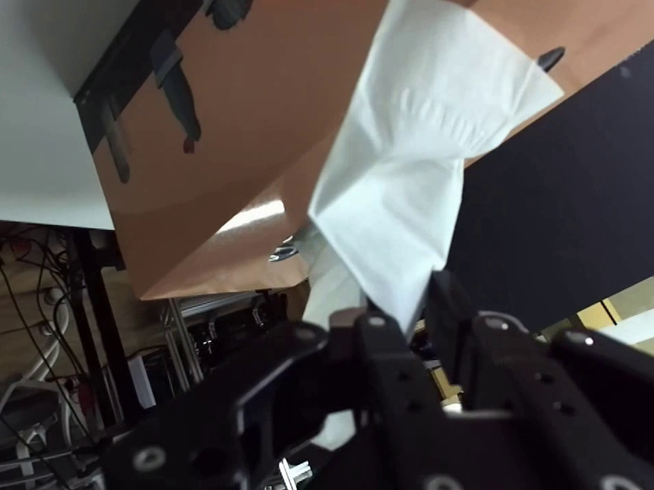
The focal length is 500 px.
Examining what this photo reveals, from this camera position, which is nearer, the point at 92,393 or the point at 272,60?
the point at 272,60

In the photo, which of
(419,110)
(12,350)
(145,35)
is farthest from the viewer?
(12,350)

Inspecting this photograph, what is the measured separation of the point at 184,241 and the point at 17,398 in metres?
2.088

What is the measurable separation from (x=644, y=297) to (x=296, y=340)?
4832 mm

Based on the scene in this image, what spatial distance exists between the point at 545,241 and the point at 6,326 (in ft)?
6.955

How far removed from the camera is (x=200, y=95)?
0.215 m

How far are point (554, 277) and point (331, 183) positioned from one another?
735mm

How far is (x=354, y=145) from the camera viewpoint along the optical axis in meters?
0.151

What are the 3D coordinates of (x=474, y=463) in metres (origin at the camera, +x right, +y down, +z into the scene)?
(0.023, 0.034, 0.079)

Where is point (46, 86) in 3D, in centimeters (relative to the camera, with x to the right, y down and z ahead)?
(-14.5, -8.2, 25.7)

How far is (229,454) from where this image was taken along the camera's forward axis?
0.084m

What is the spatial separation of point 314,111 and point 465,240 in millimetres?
650

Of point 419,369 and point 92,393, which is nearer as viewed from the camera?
point 419,369

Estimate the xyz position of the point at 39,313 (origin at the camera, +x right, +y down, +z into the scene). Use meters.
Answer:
(-1.177, 0.281, 2.032)

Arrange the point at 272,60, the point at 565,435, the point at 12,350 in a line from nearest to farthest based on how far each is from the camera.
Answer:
1. the point at 565,435
2. the point at 272,60
3. the point at 12,350

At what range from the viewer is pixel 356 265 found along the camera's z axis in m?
0.153

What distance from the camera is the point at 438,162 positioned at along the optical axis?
6.51 inches

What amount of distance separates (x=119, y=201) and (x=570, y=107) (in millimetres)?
679

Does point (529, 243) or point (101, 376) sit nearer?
point (529, 243)

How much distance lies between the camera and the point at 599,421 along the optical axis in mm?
86

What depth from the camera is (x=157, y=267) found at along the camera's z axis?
0.230 metres

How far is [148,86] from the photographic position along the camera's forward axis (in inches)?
9.29

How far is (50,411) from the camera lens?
6.259 feet
